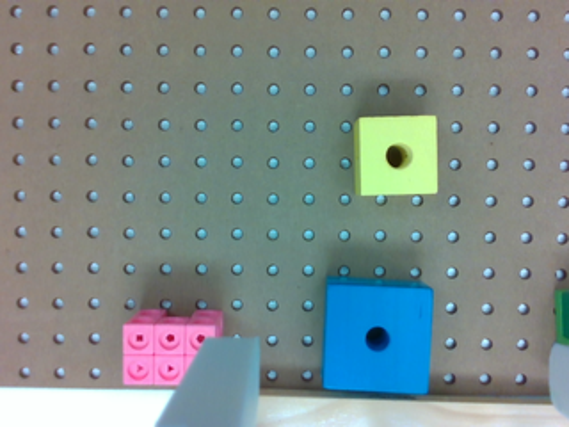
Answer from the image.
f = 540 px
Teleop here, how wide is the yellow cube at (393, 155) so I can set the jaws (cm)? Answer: About 5.0 centimeters.
